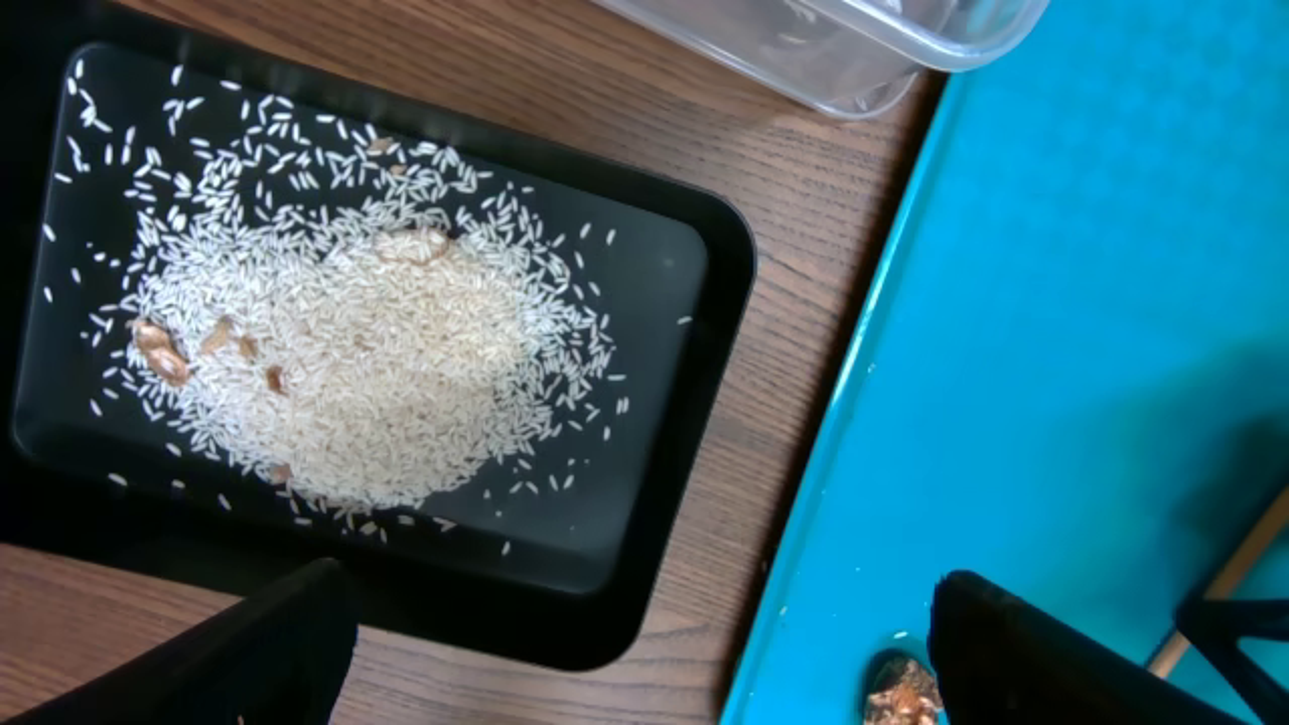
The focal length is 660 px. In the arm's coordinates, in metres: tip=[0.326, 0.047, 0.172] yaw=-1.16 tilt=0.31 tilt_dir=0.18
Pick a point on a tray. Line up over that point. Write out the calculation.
Tray: at (570, 581)
Spot straight below the gripper: (613, 381)
Error right in the image ≈ -0.018 m
Error up in the image ≈ -0.088 m
Image right, in the arm's axes = (cos(yaw), sin(yaw)) = (cos(-1.16), sin(-1.16)) = (0.399, -0.917)
Image up, in the arm's axes = (-sin(yaw), cos(yaw)) = (0.917, 0.399)
Move = error right × image right + error up × image up = -0.018 × (0.399, -0.917) + (-0.088) × (0.917, 0.399) = (-0.088, -0.019) m
New position = tip + move = (0.326, 0.047) + (-0.088, -0.019) = (0.238, 0.028) m
Length of the move = √((-0.088)² + (-0.019)²) = 0.090 m
Lined up already (within 0.02 m)? 0.090 ≥ 0.02, so no
